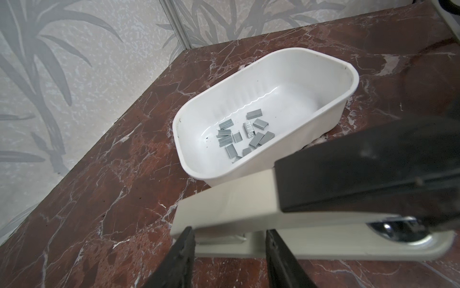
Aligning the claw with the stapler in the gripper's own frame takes 1.8 inches right and 2.0 inches up.
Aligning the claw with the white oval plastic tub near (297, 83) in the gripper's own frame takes 5.0 inches right and 1.9 inches up.
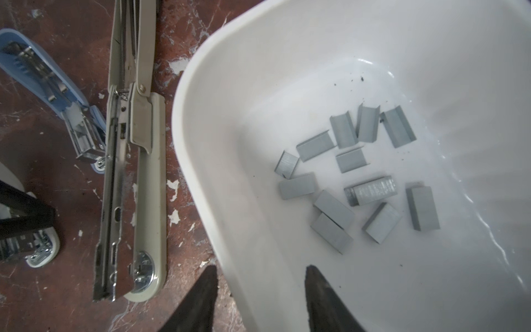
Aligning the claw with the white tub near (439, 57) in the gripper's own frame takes 4.3 inches right and 3.6 inches up.
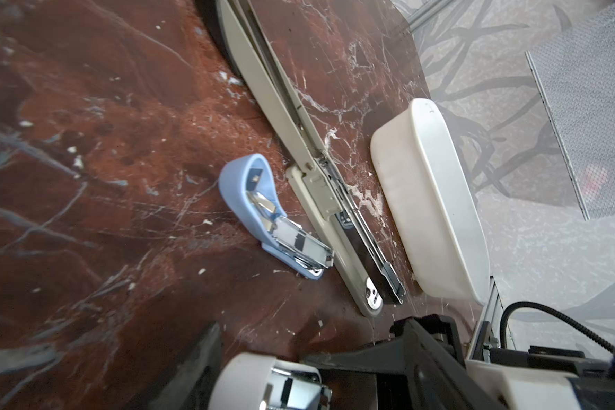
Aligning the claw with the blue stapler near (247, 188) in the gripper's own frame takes 1.1 inches left and 1.7 inches up.
